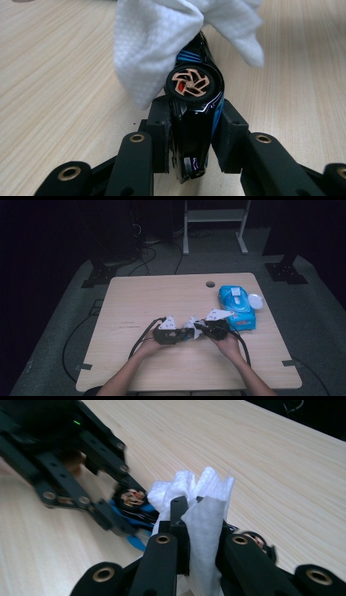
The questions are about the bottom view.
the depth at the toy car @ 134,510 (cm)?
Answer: Estimated at 14.3 cm.
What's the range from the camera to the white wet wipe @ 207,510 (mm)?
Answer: I'd estimate 69 mm.
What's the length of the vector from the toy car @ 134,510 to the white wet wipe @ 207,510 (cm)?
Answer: That's roughly 8.5 cm.
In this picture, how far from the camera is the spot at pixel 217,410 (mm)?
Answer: Close to 392 mm.
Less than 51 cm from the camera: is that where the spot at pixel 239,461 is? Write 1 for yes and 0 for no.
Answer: 1
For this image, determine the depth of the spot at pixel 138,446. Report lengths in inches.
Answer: Somewhere near 11.6 in.
